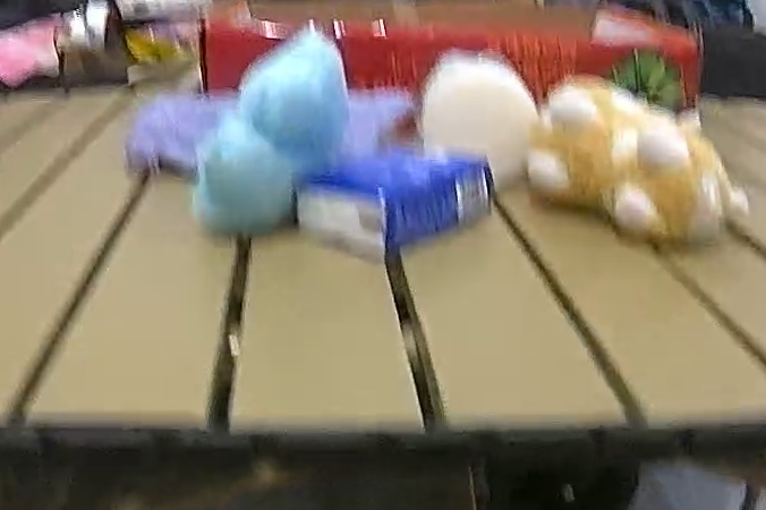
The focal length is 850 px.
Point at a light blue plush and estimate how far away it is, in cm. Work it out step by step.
Position in the image: (274, 144)
Edges: (221, 232), (334, 45)
Size in the image = √((334 - 221)² + (232 - 45)²) = 218 px
Actual size ≈ 9.5 cm
Depth = focal length × actual size / size in the image = 850 × 9.5 / 218 = 37.0 cm
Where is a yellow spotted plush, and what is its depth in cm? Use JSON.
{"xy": [637, 172], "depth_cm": 34.2}
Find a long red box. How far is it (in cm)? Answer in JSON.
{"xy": [445, 37], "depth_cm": 50.5}
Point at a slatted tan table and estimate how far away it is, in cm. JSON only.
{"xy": [325, 342], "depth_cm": 27.7}
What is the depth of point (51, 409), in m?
0.244
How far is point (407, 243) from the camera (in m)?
0.346
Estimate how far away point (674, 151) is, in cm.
32.9
